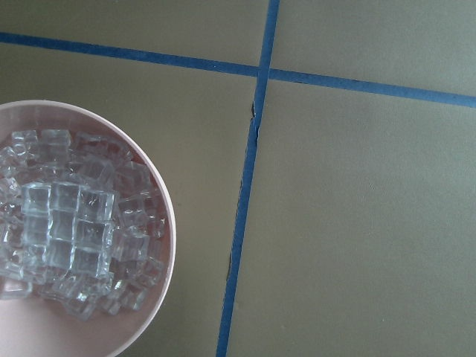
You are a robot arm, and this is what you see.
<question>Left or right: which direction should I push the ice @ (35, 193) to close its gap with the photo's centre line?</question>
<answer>right</answer>
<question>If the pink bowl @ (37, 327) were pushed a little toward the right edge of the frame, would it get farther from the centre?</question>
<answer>no</answer>
